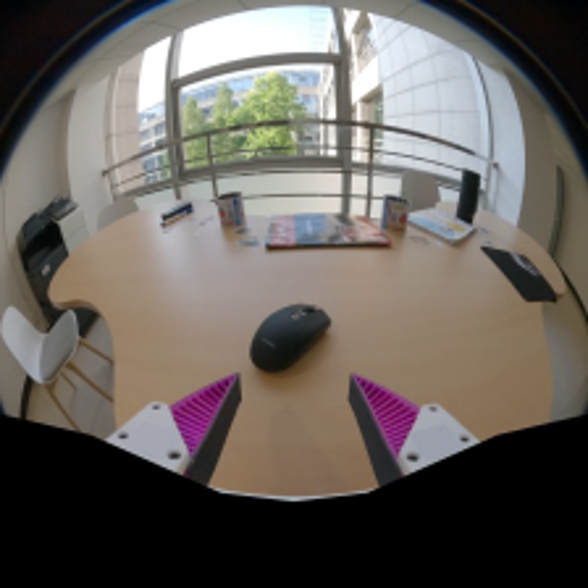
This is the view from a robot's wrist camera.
Teleop here, how wide is the small black mouse so I can set the jaws? Measure in centimeters. No need to be exact. Just the number. 6
what depth is the small black mouse at
Measure in centimeters. No need to be exact. Just the number. 24
